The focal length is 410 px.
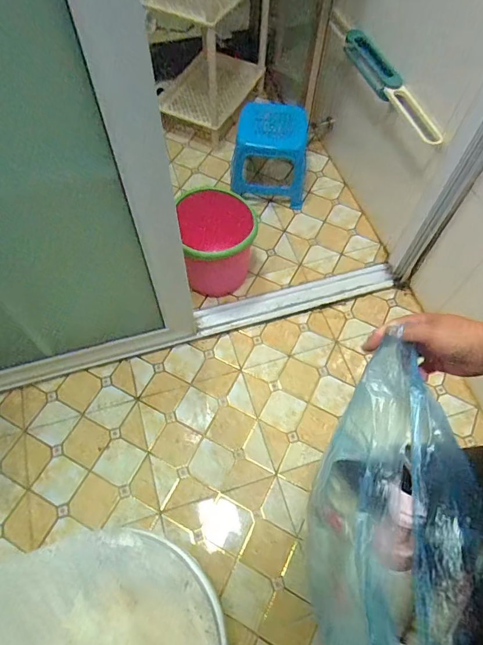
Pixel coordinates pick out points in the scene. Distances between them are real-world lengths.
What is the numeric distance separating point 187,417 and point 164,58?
5.118 feet

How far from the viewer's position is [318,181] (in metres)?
1.578

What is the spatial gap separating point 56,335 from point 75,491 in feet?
1.301

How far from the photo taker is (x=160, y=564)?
60.4 centimetres

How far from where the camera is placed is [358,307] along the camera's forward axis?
52.57 inches

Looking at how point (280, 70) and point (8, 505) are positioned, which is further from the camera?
point (280, 70)

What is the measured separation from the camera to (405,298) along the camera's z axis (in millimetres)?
1325

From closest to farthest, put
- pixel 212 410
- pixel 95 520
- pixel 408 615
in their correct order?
pixel 408 615
pixel 95 520
pixel 212 410

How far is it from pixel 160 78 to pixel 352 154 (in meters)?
0.921

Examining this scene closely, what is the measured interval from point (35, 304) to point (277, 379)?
0.666 metres

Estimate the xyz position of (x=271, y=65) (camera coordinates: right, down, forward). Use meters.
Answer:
(0.149, -1.280, 2.071)

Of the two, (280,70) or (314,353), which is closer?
(314,353)

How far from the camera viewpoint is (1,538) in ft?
3.245

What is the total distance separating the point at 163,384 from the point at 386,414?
842 millimetres

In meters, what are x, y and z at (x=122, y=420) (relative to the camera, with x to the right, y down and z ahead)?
(-0.328, 0.269, 1.140)

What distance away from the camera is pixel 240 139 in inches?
53.31

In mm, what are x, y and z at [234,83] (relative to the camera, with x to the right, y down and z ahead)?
(-31, -1034, 1794)

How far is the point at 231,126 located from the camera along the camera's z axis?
1743mm

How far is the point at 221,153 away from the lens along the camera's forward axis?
67.57 inches

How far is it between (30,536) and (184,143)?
145.9 cm

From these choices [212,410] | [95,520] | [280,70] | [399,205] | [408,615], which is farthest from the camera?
[280,70]

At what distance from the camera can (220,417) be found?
1.149m

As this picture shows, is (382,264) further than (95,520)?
Yes
